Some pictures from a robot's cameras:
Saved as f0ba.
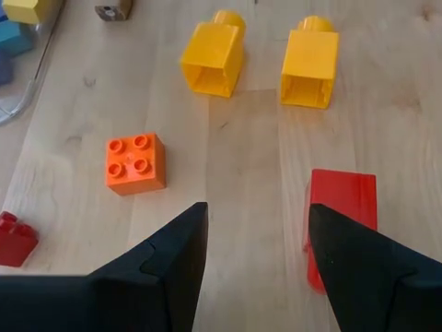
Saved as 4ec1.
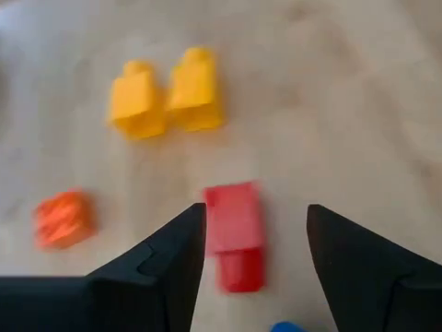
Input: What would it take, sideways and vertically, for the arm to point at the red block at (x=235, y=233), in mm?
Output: left 8 millimetres, down 31 millimetres
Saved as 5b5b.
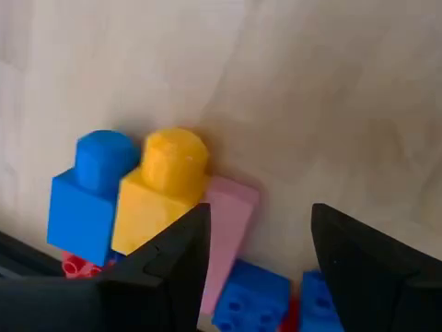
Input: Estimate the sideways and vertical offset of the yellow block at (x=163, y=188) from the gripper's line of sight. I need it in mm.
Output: left 38 millimetres, up 7 millimetres
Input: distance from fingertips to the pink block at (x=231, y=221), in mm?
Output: around 26 millimetres
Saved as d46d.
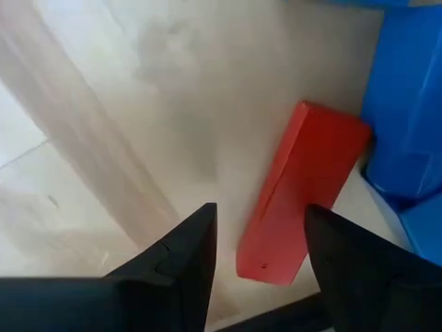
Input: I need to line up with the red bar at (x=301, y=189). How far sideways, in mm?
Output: right 16 millimetres
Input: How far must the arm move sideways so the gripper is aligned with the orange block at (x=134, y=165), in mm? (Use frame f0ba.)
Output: left 68 millimetres
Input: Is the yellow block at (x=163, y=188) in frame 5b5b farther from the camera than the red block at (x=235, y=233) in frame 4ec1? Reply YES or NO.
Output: NO
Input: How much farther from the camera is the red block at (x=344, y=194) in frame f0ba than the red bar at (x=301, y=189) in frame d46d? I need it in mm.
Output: 35 millimetres
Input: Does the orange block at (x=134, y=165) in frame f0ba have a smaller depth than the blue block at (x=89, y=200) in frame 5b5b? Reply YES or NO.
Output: NO
